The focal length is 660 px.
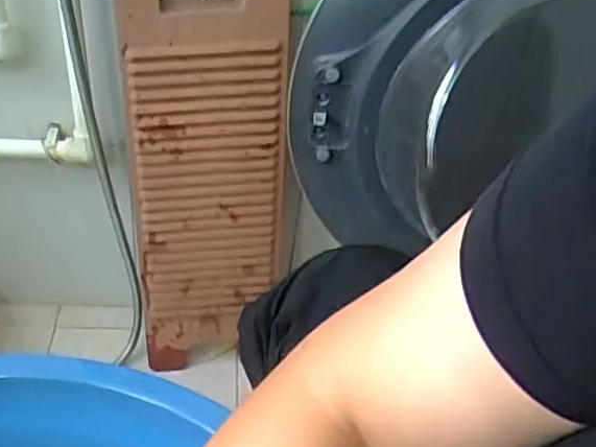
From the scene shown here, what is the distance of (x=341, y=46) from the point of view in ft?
2.137

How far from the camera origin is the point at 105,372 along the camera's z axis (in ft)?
1.452

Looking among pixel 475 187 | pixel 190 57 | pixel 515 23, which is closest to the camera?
pixel 515 23

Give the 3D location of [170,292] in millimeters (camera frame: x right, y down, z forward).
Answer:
(-180, 99, 902)

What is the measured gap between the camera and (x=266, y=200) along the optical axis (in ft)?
2.907

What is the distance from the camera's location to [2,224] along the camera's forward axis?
3.259 feet

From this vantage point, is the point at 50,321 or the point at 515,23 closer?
the point at 515,23

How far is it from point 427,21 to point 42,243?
2.304ft

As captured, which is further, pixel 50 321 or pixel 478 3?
pixel 50 321

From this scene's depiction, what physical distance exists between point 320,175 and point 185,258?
0.259 m

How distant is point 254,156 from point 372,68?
0.242m

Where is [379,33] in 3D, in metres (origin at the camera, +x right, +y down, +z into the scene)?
(0.067, -0.164, 0.631)

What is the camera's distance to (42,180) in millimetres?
935

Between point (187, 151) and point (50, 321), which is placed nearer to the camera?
point (187, 151)

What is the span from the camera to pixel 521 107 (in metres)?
0.651

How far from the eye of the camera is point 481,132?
2.163ft

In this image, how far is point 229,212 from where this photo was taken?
2.875 ft

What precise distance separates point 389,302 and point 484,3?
0.374 meters

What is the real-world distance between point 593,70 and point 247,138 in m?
0.375

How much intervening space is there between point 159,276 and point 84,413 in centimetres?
44.7

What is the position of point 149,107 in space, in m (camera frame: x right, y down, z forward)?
(-0.180, -0.135, 0.791)

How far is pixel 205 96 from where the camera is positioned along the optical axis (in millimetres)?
798

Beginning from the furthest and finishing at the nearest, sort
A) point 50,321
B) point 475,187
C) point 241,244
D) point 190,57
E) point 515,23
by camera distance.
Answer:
point 50,321 → point 241,244 → point 190,57 → point 475,187 → point 515,23
